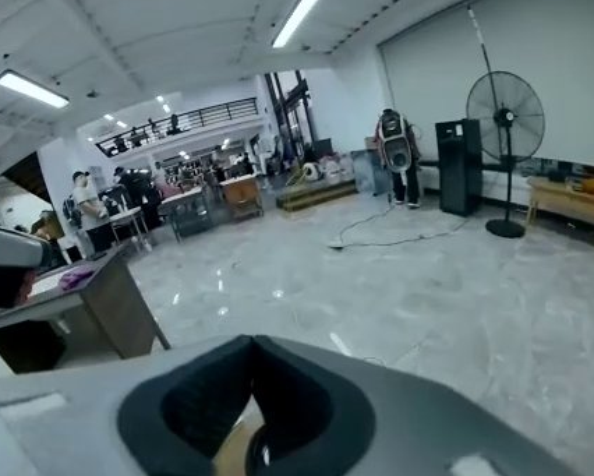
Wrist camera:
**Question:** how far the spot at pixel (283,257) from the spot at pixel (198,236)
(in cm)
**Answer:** 198.3cm

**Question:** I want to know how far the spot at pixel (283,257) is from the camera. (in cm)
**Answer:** 216.4cm

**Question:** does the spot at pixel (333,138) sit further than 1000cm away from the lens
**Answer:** no

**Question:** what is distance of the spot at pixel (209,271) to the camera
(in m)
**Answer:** 2.131m

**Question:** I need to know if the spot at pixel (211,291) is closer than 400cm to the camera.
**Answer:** yes

